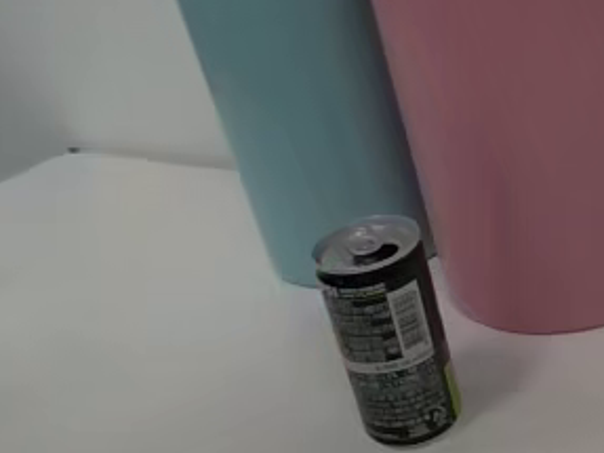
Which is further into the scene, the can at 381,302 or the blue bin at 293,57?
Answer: I think the blue bin.
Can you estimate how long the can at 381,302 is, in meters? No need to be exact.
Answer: 0.11m or so.
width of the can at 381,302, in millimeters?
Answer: Best guess: 49mm.
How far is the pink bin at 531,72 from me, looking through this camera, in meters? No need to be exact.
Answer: About 0.39m from the camera.
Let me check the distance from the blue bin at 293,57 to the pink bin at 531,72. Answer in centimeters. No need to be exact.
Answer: My estimate is 16cm.
